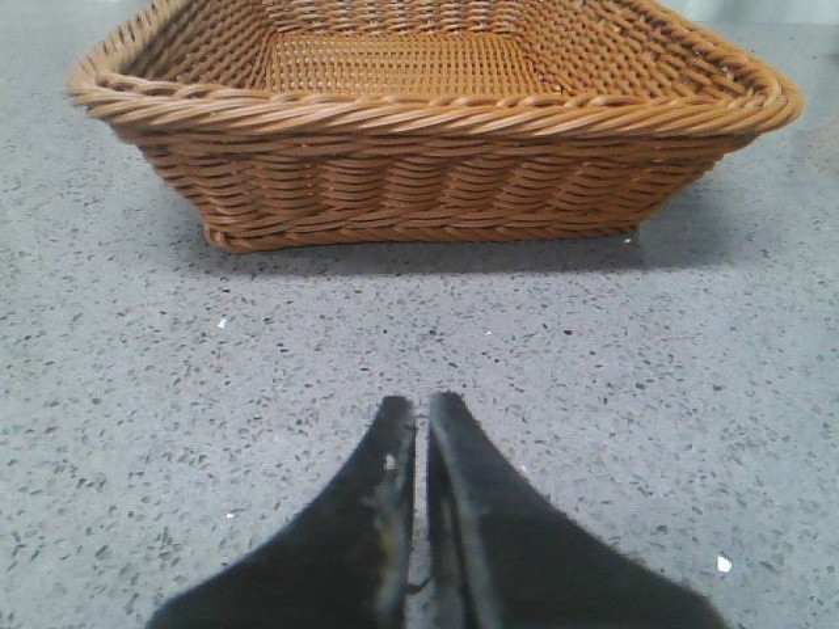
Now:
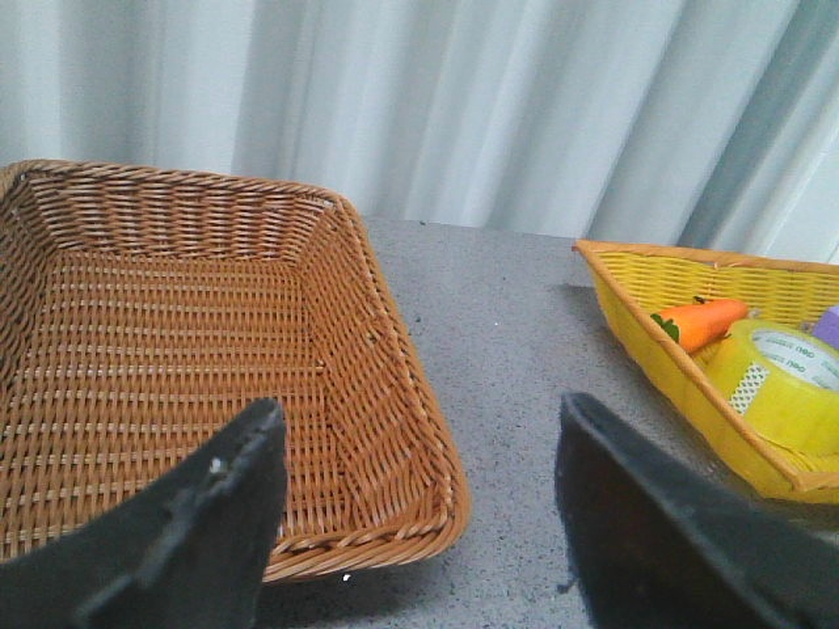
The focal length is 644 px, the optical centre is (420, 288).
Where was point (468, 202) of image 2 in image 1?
out of view
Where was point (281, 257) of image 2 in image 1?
[493, 30]
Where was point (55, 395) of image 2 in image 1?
hidden
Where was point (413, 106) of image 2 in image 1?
out of view
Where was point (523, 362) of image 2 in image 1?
hidden
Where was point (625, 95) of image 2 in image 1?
out of view
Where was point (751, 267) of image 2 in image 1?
out of view
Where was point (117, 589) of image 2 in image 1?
on the gripper
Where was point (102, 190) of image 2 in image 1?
out of view
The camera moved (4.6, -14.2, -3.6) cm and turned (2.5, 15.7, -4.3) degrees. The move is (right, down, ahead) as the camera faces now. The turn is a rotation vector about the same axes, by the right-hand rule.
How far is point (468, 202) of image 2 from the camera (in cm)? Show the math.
In image 1: out of view, so can't triangulate
Estimated depth ≈ 72.2 cm
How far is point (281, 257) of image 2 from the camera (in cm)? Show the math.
In image 1: (493, 30)
Lens distortion: small
Corrected for the turn = (493, 30) rotated by (-2.5, -15.7, 4.3) degrees = (334, 61)
Parallax in y = 61 - 257 = -196 px
Pixels from centre = 61 - 288 = -227 px
Depth = (focal length · move down - pixels from centre · move ahead) / parallax = (644 · (-14.2) - (-227) · (-3.6)) / (-196) = (-9144.8 - 817.2) / (-196) = -9962 / (-196) = 50.8 cm
